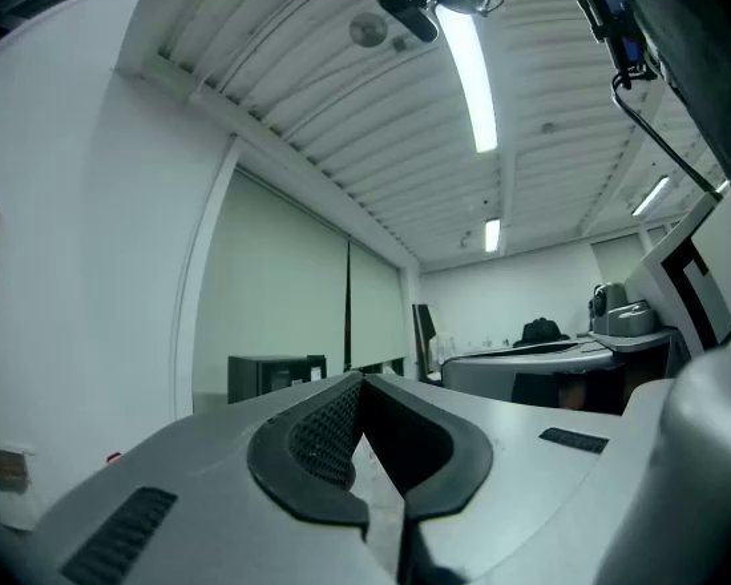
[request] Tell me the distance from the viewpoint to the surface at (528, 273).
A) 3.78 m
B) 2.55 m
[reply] A
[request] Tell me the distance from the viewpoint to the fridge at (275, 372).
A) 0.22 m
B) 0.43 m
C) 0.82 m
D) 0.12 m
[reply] C
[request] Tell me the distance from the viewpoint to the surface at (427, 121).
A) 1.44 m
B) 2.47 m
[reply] A
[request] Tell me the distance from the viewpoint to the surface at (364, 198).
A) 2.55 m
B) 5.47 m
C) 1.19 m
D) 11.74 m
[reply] A
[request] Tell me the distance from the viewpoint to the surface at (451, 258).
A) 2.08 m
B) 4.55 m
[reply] B
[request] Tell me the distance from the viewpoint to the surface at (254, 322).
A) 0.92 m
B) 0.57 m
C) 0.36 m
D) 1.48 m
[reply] D
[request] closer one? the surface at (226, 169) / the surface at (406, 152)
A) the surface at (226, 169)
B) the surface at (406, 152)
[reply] A
